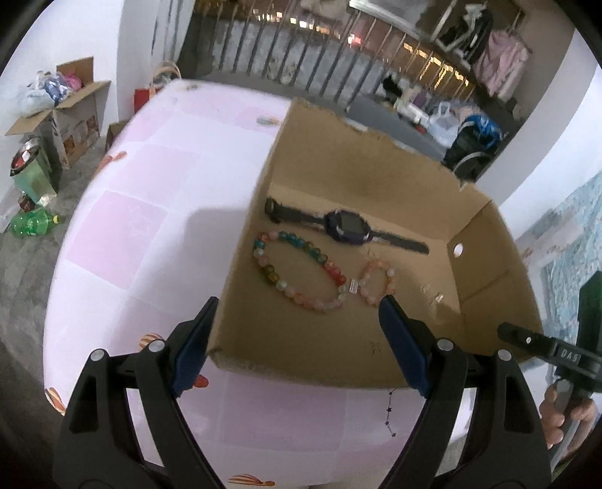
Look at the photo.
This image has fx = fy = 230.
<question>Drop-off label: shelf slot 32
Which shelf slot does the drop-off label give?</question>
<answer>The label gives shelf slot 32.</answer>
<question>Range to the box @ [485, 260]?</question>
<answer>23.9 cm</answer>
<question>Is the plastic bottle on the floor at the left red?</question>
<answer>No, the bottle on the floor at the left is green.</answer>
<question>distance from camera to point [360, 228]?</question>
<answer>24.4 cm</answer>
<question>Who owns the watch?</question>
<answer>The photo doesn't show who owns the watch, so I can't tell.</answer>
<question>quick q: the watch @ [346, 228] under 12 cm from the cam? True or false?</question>
<answer>false</answer>
<question>What's the depth to point [443, 66]?</question>
<answer>140.4 cm</answer>
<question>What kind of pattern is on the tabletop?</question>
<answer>It has pale pink and white squares.</answer>
